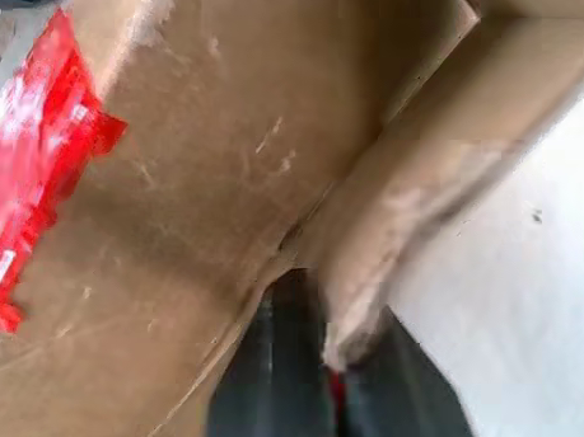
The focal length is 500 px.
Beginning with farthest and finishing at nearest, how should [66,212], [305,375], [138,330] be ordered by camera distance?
[138,330]
[66,212]
[305,375]

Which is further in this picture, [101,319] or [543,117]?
[101,319]

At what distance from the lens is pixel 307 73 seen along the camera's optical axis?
0.293ft

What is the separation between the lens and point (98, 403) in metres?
0.123

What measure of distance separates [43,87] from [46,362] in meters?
0.057

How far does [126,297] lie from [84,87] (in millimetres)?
45

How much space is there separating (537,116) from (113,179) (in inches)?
2.53

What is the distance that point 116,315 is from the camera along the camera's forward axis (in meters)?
0.106

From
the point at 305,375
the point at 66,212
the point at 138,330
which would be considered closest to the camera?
the point at 305,375

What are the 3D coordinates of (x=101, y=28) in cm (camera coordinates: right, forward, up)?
(-3.1, 8.2, 3.1)

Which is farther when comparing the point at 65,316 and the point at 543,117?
the point at 65,316

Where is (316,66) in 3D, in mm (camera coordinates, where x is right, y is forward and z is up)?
(4, 89, 27)

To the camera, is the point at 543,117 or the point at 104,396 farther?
the point at 104,396

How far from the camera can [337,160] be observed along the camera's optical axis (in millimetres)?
105

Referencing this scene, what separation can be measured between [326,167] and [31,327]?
0.066 m

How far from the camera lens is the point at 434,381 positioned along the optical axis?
64mm

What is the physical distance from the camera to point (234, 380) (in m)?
0.064

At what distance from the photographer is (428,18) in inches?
3.67

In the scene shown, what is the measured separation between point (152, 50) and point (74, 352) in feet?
0.224

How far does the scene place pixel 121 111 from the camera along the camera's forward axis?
78 mm

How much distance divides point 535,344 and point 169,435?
0.100 metres

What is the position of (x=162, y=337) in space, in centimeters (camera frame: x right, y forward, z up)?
(-3.1, 11.8, -2.8)

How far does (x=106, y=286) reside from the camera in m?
0.099
